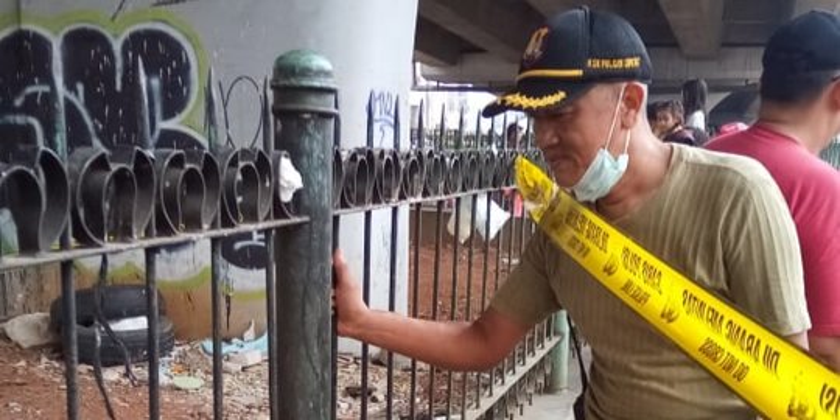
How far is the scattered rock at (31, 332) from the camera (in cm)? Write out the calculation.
Edge pixels: (3, 331), (52, 331)
Actual size ≈ 34.2 cm
Size in the image = 52 - 3 = 49 px
Focal length ≈ 780 px
Depth = focal length × actual size / size in the image = 780 × 34.2 / 49 = 544.4 cm
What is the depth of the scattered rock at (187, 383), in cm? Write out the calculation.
Edge pixels: (170, 381), (203, 384)
Actual size ≈ 20.5 cm
Size in the image = √((203 - 170)² + (384 - 381)²) = 33 px
Depth = focal length × actual size / size in the image = 780 × 20.5 / 33 = 484.5 cm
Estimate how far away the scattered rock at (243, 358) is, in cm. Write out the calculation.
Edge pixels: (228, 361), (263, 356)
Actual size ≈ 23.6 cm
Size in the image = √((263 - 228)² + (361 - 356)²) = 35 px
Depth = focal length × actual size / size in the image = 780 × 23.6 / 35 = 525.9 cm
